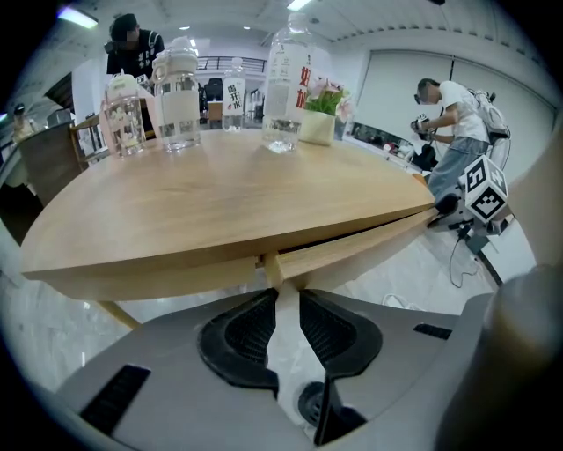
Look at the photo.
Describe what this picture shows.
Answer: A black-fingered gripper is at the edge of a wooden table with a partly open drawer, with bottles and a potted plant on top and people in the bright room behind.
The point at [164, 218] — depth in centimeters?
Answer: 6.5
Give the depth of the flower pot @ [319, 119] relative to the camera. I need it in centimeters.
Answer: 25.9
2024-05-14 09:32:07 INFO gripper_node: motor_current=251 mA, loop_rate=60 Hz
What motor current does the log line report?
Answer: The log line reports a motor current of 251 mA.
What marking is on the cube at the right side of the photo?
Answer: It has black and white square marker patterns on its faces.
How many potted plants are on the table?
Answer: Just one.
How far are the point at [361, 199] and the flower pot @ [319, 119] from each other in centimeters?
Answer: 26.5
